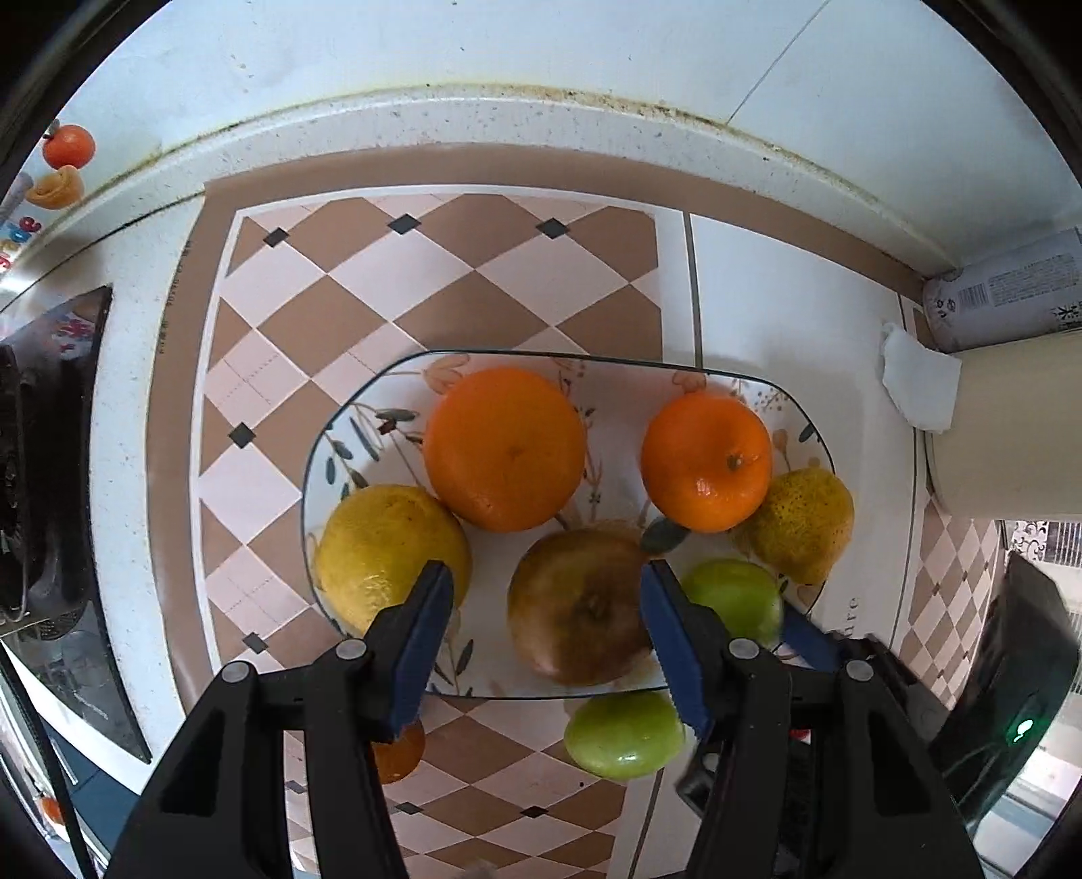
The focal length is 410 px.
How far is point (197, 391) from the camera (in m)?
0.177
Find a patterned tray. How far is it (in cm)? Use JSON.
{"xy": [373, 437], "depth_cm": 17.6}
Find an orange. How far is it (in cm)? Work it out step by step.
Location: (505, 441)
Opposite edges: (458, 515), (551, 383)
Span in pixels = √((551 − 458)² + (515 − 383)²) = 161 px
True span ≈ 6.0 cm
Depth = focal length × true span ÷ span in pixels = 410 × 6.0 ÷ 161 = 15.3 cm
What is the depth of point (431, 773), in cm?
19.2
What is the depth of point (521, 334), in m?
0.202
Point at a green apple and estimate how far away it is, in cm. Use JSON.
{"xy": [742, 593], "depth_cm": 15.7}
